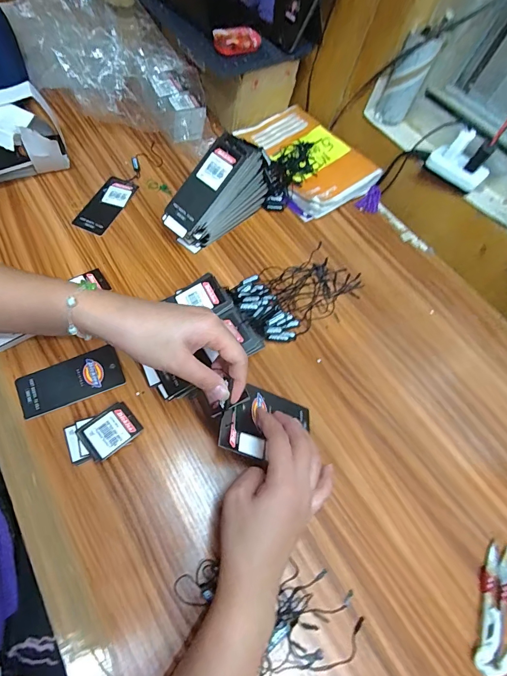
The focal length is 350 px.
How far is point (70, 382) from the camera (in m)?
0.385
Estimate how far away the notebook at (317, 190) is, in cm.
56.8
